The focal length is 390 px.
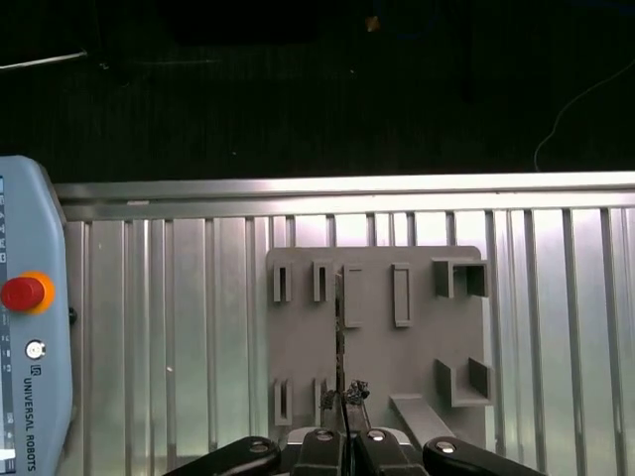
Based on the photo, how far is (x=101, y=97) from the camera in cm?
117.1

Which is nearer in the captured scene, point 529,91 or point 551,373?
point 551,373

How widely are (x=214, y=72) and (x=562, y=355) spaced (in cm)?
115.5

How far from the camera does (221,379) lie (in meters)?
0.377

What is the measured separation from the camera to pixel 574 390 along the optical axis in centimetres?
38.4

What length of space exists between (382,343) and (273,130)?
0.933 metres

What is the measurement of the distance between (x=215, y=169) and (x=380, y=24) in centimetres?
68.1

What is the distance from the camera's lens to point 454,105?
120.1cm

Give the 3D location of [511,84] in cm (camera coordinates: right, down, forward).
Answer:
(60.9, -49.5, 121.5)

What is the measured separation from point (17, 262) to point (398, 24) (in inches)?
48.65

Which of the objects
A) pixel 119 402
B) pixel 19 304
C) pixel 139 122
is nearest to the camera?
pixel 19 304

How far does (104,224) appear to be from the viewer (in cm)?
38.2

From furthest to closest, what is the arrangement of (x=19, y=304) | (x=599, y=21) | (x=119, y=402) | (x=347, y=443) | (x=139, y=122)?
(x=599, y=21), (x=139, y=122), (x=119, y=402), (x=19, y=304), (x=347, y=443)

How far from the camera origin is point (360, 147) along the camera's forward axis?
1.182 m

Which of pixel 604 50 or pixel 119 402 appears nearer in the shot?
pixel 119 402

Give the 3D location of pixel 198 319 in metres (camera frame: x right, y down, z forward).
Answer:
(-0.113, 0.074, 0.379)

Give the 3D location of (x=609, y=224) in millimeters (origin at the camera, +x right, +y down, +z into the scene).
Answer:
(299, -19, 396)

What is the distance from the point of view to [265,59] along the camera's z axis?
3.911ft

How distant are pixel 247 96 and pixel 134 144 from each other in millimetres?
367

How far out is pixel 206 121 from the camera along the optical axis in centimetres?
117.5

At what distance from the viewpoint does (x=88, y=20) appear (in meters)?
1.138

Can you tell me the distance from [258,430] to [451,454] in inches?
12.24

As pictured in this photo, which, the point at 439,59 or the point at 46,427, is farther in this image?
the point at 439,59
